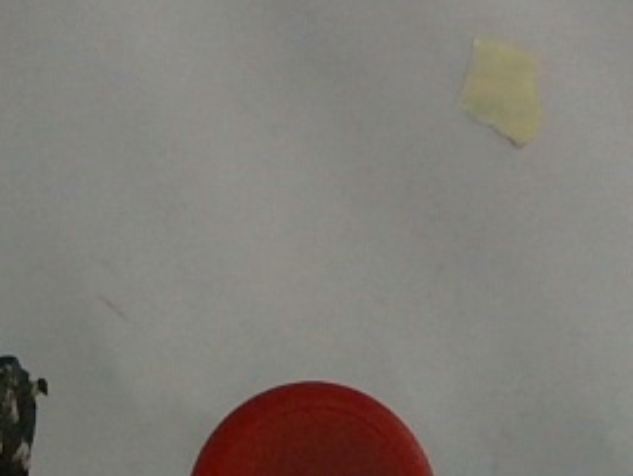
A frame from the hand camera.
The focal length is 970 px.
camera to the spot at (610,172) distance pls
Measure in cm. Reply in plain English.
26.9 centimetres.
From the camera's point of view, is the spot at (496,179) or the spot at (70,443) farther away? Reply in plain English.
The spot at (496,179), it's more distant.
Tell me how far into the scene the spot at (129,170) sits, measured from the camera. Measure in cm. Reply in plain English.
Estimated at 24.0 centimetres.
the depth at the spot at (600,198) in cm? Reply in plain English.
It's about 26.4 centimetres away.
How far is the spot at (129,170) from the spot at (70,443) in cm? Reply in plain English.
Around 6.8 centimetres, point to point.
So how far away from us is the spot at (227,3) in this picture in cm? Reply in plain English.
Its depth is about 26.7 centimetres.
